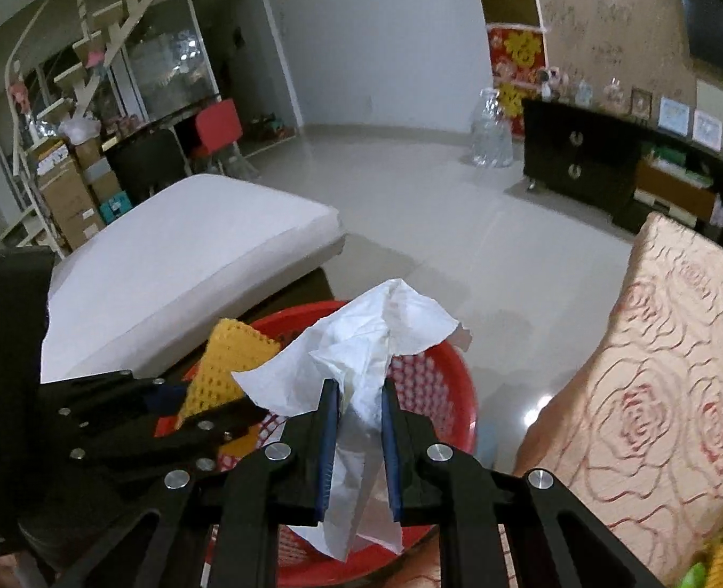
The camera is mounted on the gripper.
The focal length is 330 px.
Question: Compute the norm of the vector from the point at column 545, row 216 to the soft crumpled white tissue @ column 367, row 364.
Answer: ~128.6 cm

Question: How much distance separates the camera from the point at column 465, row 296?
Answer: ~90.5 cm

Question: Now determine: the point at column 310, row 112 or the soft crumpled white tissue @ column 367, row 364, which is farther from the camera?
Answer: The point at column 310, row 112

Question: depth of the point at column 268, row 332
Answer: ~26.5 cm

